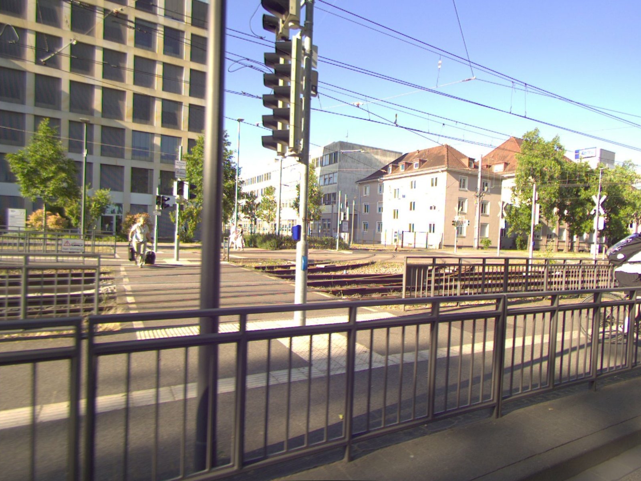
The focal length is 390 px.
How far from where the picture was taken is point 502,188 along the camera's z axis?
2598 inches

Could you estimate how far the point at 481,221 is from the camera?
54.4 meters

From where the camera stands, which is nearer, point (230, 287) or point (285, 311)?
point (285, 311)

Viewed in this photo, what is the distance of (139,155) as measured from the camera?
42.5m

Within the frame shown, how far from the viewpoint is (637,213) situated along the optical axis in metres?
73.5

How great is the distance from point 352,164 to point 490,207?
28874 millimetres

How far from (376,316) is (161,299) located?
4.03 meters

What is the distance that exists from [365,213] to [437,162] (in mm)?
16359

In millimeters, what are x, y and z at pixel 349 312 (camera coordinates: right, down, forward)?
(497, 1170, 6632)

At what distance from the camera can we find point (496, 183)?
183 ft

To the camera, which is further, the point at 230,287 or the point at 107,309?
the point at 230,287

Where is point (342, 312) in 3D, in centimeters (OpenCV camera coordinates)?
(38, 119, 679)

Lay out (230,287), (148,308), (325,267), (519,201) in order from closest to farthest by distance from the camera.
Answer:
(148,308) < (230,287) < (325,267) < (519,201)

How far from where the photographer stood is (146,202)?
42979mm

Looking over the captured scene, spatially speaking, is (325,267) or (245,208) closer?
(325,267)

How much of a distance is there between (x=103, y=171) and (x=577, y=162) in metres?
61.1

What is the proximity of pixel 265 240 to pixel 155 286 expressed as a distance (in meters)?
21.0

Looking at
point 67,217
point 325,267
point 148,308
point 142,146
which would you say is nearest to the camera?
point 148,308

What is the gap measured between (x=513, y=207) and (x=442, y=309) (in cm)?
5174

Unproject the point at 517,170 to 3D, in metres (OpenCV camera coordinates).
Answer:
(27.10, -9.23, 53.31)

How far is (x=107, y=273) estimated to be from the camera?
1132 cm

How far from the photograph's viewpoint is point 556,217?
58868mm

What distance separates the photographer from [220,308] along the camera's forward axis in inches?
264
